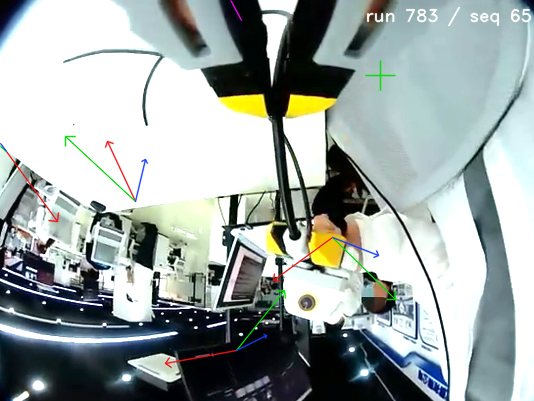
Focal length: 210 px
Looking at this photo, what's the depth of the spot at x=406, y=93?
7 inches.
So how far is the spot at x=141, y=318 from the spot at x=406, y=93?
263 inches.
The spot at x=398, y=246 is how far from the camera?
10 inches.
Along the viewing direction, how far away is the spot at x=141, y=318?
174 inches.
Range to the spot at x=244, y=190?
27 inches.
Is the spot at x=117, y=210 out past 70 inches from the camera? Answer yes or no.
Yes.
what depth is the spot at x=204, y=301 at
198 inches.
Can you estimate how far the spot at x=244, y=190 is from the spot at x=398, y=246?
20 inches.
